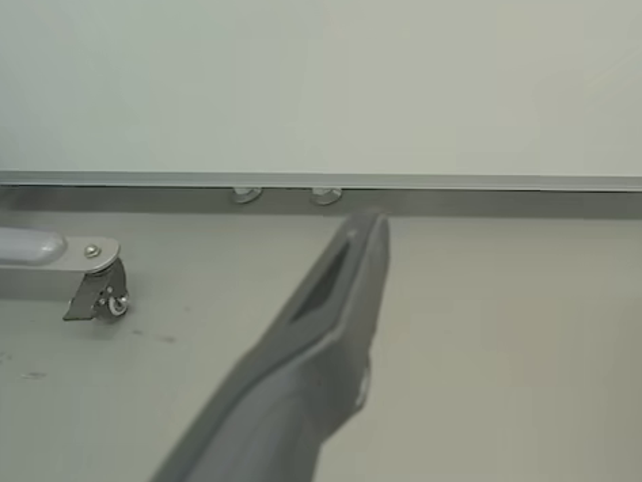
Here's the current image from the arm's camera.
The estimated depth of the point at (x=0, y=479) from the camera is 0.674 meters.
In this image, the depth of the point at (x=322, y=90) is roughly 0.681 meters.
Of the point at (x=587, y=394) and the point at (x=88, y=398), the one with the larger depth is the point at (x=88, y=398).
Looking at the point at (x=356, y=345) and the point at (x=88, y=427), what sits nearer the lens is the point at (x=356, y=345).
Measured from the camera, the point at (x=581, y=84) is 0.592 meters away.
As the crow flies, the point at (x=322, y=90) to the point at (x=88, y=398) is 0.366 meters.
